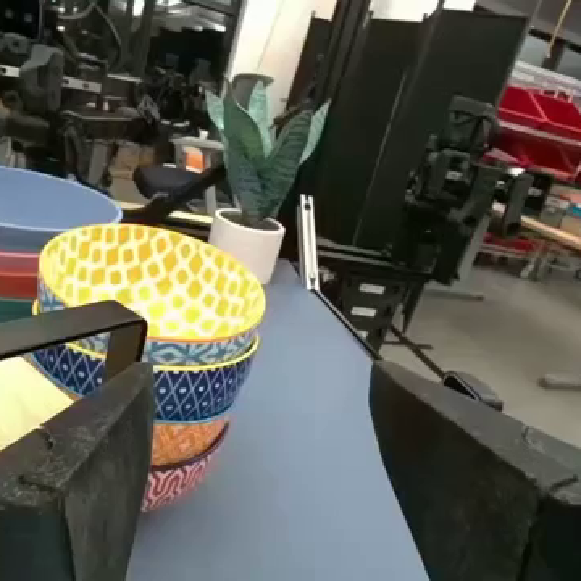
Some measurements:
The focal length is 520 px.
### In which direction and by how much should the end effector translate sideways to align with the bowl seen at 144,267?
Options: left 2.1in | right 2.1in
left 2.1in

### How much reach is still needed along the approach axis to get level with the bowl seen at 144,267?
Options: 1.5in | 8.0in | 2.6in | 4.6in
8.0in

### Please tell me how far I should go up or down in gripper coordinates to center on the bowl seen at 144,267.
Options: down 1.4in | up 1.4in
down 1.4in

